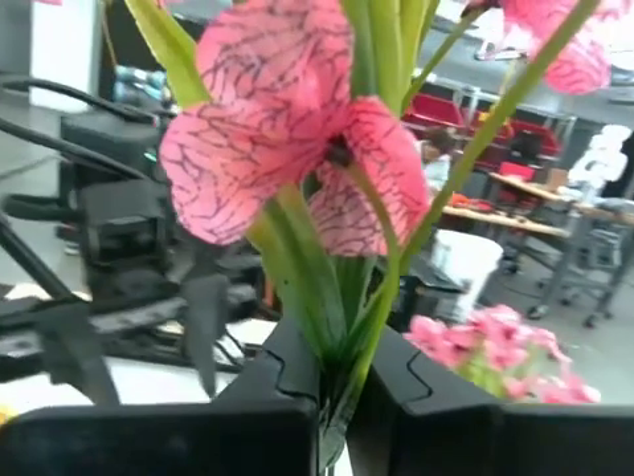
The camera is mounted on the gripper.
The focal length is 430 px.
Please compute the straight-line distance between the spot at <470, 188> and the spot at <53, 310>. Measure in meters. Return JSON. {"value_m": 3.98}
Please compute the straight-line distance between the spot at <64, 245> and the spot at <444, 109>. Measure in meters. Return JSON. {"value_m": 3.62}
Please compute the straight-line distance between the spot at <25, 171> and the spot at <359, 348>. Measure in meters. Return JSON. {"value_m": 4.42}
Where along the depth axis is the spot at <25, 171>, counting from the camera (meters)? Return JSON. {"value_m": 3.60}
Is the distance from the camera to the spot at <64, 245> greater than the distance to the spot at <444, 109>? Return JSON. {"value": false}
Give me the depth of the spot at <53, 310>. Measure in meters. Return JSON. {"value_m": 0.24}
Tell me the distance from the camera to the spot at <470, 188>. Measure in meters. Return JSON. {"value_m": 3.89}
